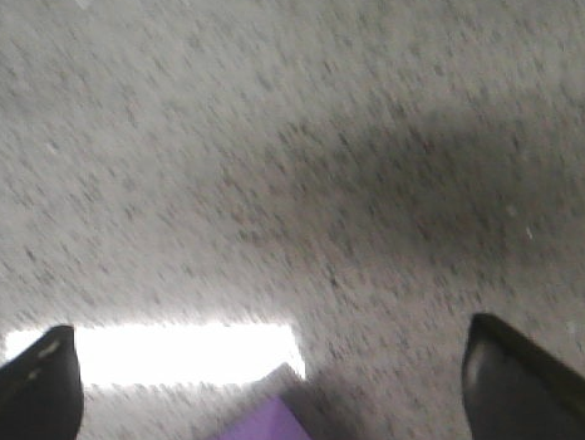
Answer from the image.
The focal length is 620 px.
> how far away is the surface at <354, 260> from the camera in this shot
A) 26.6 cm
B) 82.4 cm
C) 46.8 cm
A
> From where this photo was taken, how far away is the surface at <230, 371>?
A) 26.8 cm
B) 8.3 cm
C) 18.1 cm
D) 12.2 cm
A
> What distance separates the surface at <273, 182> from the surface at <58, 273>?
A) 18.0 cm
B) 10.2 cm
B
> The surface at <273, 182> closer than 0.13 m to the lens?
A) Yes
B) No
B
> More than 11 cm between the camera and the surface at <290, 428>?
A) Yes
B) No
A
